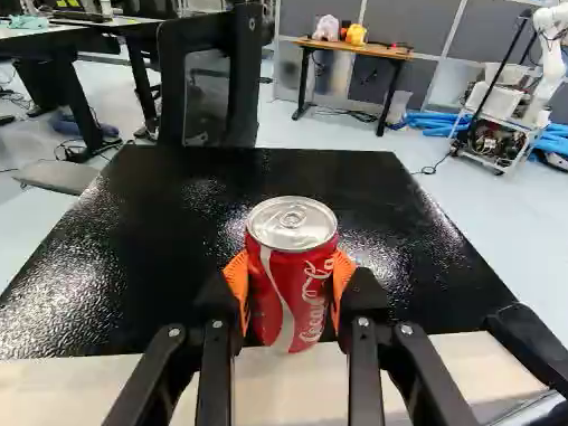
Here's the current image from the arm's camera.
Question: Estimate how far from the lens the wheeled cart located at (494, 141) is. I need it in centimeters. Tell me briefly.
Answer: 215 cm or so.

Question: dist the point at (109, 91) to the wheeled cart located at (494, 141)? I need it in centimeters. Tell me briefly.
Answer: The distance is about 387 cm.

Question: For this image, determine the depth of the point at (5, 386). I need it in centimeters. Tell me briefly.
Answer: 17 cm.

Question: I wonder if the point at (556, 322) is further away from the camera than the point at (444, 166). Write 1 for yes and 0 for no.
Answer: 0

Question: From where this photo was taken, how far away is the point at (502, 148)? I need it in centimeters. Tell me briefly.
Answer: It's about 213 cm away.

